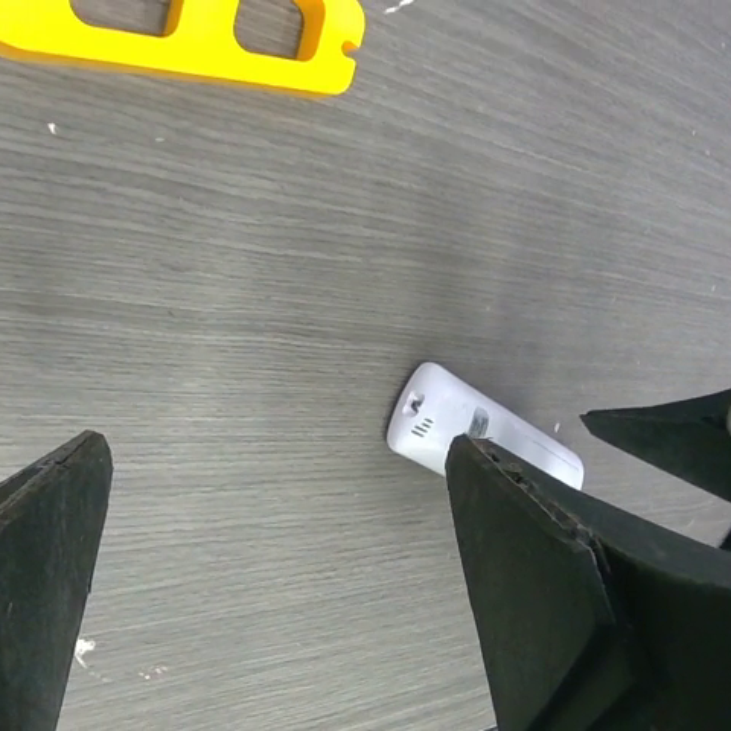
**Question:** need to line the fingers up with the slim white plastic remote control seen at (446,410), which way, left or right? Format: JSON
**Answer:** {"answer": "right"}

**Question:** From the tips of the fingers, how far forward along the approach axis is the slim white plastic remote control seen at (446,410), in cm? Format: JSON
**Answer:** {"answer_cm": 9.8}

